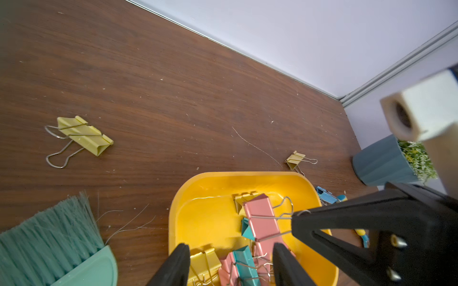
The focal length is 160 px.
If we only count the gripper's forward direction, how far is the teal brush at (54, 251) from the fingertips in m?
0.039m
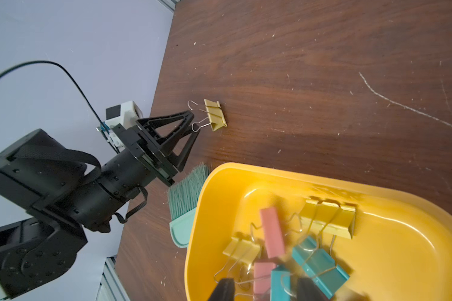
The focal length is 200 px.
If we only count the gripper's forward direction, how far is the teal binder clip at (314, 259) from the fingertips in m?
0.082m
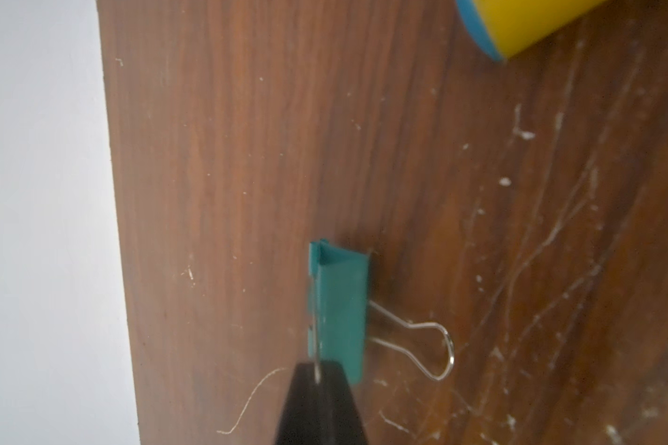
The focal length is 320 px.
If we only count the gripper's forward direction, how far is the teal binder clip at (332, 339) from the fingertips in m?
0.026m
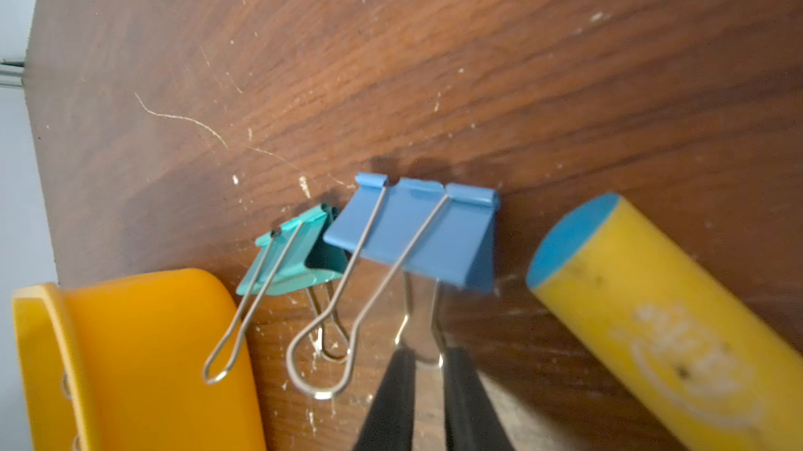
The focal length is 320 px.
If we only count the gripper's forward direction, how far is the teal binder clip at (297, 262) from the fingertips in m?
0.027m
